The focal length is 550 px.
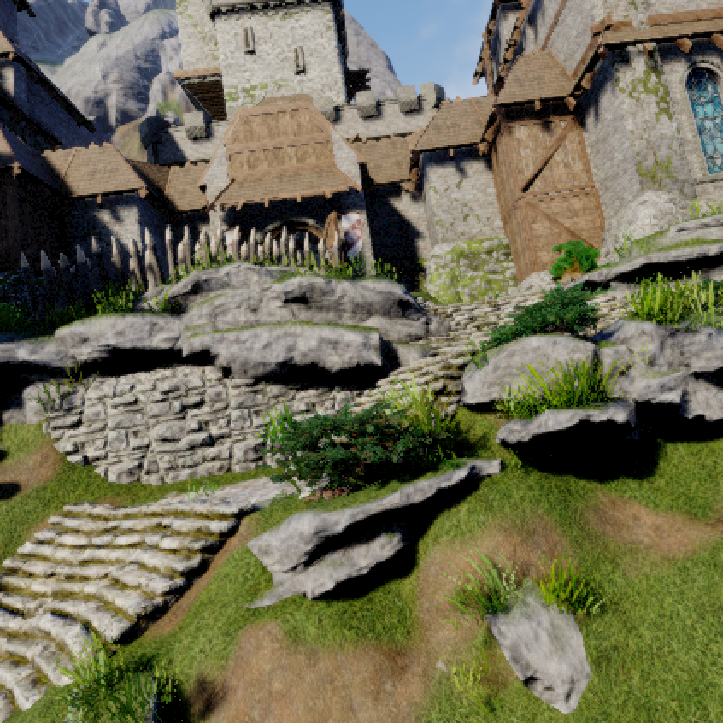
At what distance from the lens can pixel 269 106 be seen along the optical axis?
23187 millimetres

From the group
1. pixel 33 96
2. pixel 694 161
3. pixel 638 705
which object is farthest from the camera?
pixel 33 96

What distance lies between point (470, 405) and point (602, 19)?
15.5m

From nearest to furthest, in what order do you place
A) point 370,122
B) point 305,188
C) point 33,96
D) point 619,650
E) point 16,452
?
point 619,650, point 16,452, point 305,188, point 33,96, point 370,122

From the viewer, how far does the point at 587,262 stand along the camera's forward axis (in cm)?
1725

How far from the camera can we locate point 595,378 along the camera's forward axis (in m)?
7.50

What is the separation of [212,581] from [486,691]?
12.7ft

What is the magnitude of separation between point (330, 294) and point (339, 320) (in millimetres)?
723

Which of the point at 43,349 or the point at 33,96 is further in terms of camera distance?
the point at 33,96

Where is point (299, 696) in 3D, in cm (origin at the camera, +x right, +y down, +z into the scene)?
(-63, 367, 661)

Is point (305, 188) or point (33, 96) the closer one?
point (305, 188)

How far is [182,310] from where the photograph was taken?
14899mm

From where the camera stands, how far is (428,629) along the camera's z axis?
22.7 feet

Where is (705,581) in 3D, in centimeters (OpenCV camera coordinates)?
(421, 267, 653)

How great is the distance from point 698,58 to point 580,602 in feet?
60.1

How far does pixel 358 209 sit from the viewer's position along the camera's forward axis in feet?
74.4

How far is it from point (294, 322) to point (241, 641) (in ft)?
26.5

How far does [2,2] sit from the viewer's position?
3245cm

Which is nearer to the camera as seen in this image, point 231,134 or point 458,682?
point 458,682

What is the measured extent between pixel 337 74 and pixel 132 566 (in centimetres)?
4399

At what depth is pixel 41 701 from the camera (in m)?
7.31

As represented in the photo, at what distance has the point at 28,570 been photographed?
437 inches

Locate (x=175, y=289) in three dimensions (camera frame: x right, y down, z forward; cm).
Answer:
(-480, -197, 1493)
